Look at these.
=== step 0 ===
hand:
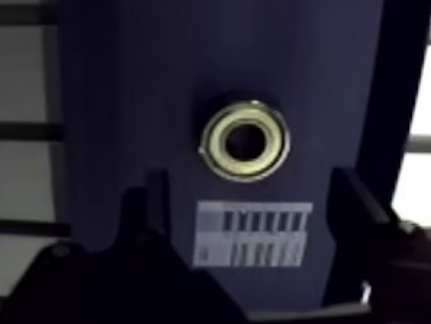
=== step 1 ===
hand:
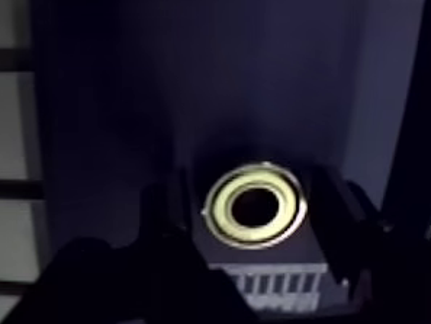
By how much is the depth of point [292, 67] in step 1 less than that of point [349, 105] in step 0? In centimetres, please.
4.7 cm
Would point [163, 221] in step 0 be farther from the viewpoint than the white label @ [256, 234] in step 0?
no
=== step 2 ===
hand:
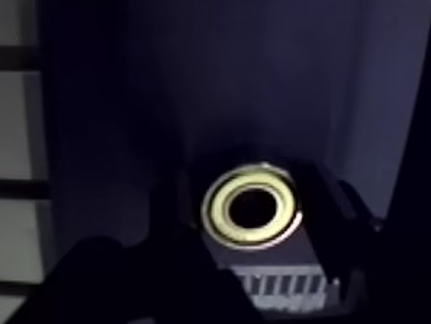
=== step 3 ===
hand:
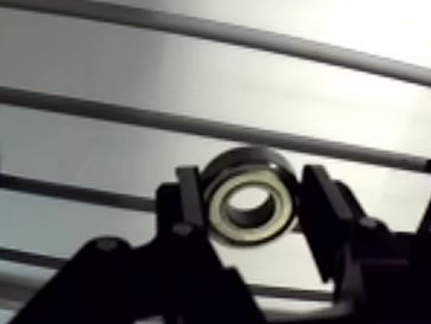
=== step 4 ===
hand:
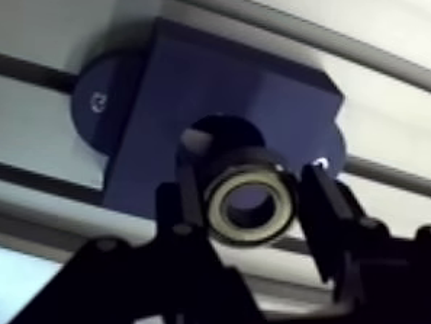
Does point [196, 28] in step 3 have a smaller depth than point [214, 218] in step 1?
no
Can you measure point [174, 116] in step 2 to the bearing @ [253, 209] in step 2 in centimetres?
4.1 cm
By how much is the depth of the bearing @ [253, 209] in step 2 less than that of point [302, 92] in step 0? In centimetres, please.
2.9 cm
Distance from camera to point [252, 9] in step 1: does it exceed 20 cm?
no
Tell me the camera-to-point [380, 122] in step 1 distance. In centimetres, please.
18.4 cm
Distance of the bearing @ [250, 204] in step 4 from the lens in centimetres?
18.7 cm
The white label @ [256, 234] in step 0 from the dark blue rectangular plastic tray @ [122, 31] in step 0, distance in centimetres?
10.7 cm
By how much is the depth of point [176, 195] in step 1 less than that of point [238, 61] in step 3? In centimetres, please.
11.1 cm
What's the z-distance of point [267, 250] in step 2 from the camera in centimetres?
20.4 cm
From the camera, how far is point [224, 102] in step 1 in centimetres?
17.6 cm
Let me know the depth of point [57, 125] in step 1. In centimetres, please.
17.4 cm
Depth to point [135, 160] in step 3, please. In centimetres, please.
28.6 cm
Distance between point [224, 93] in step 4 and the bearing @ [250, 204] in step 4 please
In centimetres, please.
4.2 cm
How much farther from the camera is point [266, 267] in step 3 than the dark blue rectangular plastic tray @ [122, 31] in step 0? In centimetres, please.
12.9 cm
